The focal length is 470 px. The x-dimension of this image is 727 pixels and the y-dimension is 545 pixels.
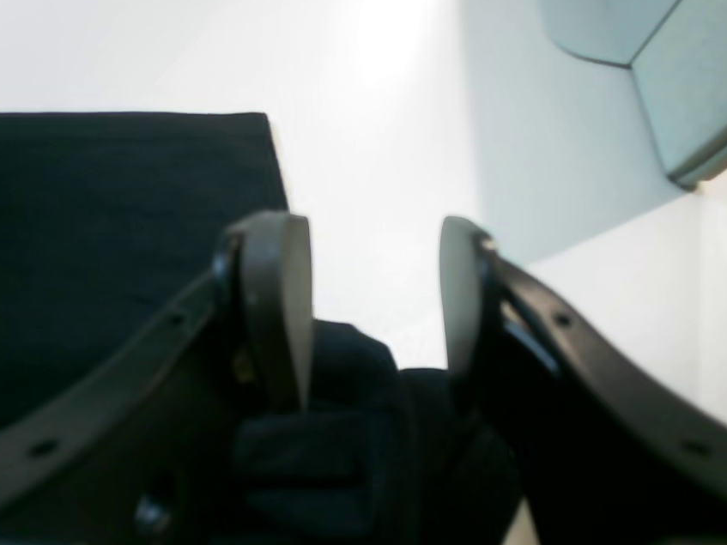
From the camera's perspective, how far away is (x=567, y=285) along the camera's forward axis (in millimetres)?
240

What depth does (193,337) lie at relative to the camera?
0.255ft

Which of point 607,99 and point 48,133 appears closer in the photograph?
point 48,133

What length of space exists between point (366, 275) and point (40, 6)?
0.753 ft

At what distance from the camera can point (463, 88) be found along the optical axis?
11.54 inches

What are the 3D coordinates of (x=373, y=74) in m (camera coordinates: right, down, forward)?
(0.006, -0.118, 0.284)

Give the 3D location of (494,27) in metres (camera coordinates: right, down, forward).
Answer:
(0.092, -0.170, 0.330)

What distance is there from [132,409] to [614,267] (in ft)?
0.831

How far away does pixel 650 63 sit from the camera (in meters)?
0.317

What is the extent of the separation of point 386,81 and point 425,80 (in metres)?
0.026

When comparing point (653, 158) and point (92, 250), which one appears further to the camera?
point (653, 158)

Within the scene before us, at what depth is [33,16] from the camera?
0.831ft

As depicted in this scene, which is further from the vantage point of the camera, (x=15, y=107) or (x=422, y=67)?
(x=422, y=67)

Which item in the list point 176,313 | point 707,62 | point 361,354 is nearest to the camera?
point 176,313

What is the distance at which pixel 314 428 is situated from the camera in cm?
17.7

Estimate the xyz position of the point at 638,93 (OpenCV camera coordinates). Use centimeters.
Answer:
(19.3, -12.5, 32.9)

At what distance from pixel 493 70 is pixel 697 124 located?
125 millimetres

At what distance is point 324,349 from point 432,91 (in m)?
0.181

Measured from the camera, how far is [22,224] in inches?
7.94

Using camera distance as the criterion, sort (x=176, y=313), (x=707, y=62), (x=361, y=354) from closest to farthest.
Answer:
(x=176, y=313) < (x=361, y=354) < (x=707, y=62)

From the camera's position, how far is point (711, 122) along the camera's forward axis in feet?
0.865

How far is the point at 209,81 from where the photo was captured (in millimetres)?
256

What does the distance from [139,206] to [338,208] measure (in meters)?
0.091
